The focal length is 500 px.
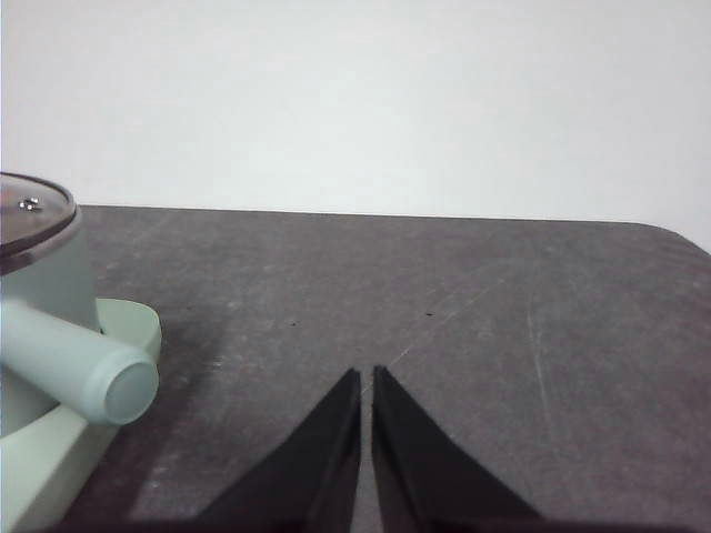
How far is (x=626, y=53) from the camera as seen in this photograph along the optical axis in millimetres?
646

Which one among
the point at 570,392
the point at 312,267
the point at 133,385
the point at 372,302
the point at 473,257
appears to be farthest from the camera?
the point at 473,257

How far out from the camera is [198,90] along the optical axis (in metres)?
0.673

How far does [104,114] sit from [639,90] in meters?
0.716

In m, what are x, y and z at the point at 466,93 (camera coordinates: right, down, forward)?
(0.136, -0.228, 0.671)

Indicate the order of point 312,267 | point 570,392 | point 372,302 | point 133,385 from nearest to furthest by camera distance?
point 133,385 → point 570,392 → point 372,302 → point 312,267

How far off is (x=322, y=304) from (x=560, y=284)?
10.19 inches

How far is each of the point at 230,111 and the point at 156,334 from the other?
434mm

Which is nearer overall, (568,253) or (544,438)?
(544,438)

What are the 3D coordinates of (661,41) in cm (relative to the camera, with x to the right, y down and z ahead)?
(37.8, -28.4, 63.9)

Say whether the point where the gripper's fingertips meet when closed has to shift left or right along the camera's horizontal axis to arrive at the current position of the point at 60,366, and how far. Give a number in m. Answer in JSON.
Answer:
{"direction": "left", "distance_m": 0.118}

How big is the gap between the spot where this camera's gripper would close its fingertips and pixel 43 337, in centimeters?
15.6

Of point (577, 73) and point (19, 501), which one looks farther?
point (577, 73)

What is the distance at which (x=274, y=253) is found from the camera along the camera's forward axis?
59.1 cm

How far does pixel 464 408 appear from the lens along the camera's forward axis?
353 millimetres

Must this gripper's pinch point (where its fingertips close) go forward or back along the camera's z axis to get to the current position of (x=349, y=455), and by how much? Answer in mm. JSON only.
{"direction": "back", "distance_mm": 27}

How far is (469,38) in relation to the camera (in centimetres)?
64.3

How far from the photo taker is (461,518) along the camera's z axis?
66 millimetres

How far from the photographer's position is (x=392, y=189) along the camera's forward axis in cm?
72.6

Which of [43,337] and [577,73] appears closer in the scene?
[43,337]

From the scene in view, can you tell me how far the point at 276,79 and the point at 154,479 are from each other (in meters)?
0.529

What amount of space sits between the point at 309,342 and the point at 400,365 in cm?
8.0

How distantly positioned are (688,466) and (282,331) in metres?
0.306

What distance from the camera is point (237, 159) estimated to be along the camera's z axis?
709mm

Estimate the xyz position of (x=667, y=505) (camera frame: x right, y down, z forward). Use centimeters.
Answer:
(17.1, 13.6, 28.2)

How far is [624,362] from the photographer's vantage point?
1.346 feet

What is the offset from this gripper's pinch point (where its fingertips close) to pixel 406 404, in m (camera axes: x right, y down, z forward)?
(0.007, -0.002, -0.023)
